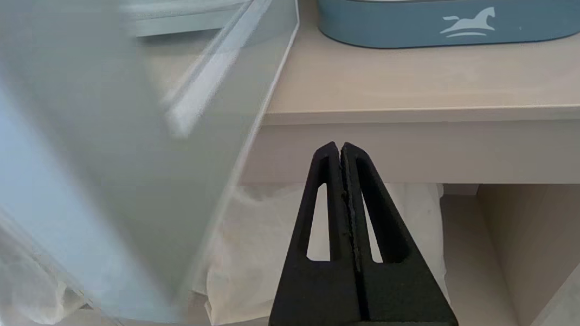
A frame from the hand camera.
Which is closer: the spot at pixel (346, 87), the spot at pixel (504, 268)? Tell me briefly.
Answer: The spot at pixel (346, 87).
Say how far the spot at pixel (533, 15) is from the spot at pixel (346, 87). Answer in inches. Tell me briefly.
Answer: Close to 8.4 inches.
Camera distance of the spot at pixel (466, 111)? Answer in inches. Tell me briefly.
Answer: I'd say 11.9 inches.
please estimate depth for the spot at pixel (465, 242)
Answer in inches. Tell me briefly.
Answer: That's 29.0 inches.
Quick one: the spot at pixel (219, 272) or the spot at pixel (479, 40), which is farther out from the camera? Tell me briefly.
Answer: The spot at pixel (219, 272) is farther.
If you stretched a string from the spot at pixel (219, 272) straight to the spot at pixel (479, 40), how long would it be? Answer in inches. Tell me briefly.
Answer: 22.9 inches
